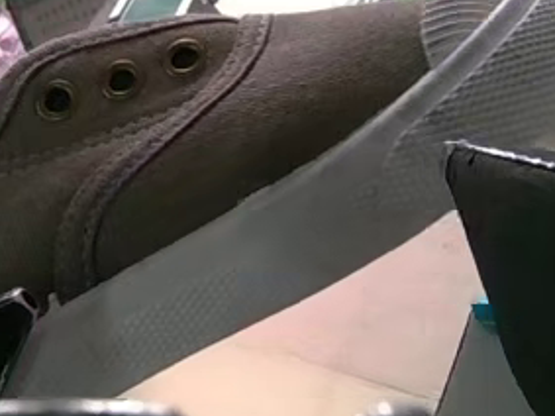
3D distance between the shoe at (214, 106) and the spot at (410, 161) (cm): 3.6
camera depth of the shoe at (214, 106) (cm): 13.7
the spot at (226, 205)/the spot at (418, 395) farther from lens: spot at (418, 395)
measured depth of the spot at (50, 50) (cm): 14.1
